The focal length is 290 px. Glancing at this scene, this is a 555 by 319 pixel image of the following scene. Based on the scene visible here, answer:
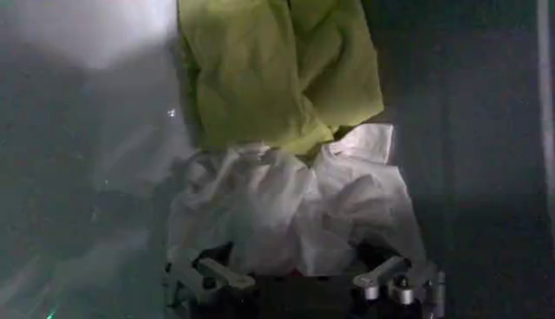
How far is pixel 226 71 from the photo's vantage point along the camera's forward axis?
7.29 inches

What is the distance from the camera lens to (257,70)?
0.613ft

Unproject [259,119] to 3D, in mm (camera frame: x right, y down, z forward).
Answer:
(-12, -29, 186)

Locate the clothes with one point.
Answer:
[286, 173]

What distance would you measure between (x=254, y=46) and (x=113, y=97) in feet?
0.324

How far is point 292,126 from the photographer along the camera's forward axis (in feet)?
0.601

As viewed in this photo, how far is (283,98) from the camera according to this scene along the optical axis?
0.185 m

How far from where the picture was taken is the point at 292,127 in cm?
18.3

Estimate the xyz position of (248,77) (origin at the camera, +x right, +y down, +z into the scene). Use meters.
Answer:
(-0.019, -0.056, 0.187)

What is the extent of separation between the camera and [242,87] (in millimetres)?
186

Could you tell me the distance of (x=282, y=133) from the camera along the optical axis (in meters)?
0.185

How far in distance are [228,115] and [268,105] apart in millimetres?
27

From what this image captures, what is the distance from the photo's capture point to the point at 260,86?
0.611ft
